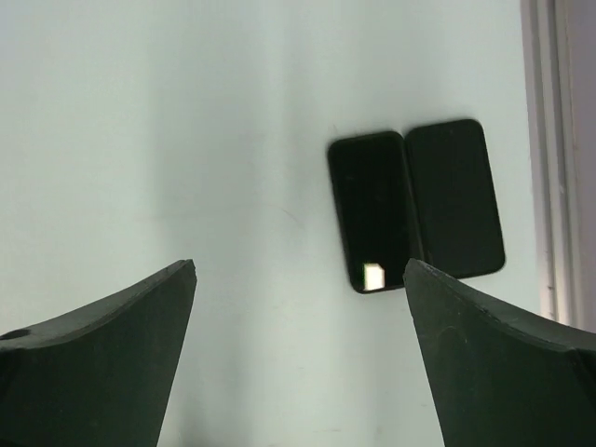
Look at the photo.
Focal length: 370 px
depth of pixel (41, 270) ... 36 cm
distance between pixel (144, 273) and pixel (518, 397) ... 35 cm
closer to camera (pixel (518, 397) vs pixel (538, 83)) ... Pixel (518, 397)
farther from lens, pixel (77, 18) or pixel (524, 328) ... Pixel (77, 18)
